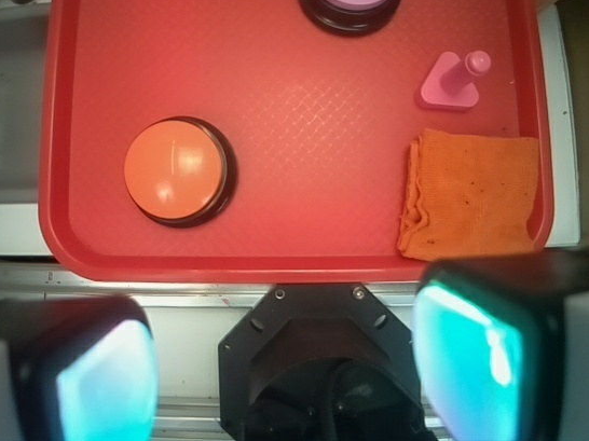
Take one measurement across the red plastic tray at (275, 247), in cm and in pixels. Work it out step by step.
Physical size: about 40.8 cm
Opposite edges: (44, 104), (544, 104)
Size in the image = 544 - 44 = 500 px
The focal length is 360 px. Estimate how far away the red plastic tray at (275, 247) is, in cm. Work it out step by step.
Depth = focal length * physical size / size in the image = 360 * 40.8 / 500 = 29.4 cm
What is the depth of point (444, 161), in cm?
28.1
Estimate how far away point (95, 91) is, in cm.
28.9
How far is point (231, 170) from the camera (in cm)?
27.0
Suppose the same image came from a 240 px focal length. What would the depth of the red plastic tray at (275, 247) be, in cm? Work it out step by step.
Depth = focal length * physical size / size in the image = 240 * 40.8 / 500 = 19.6 cm
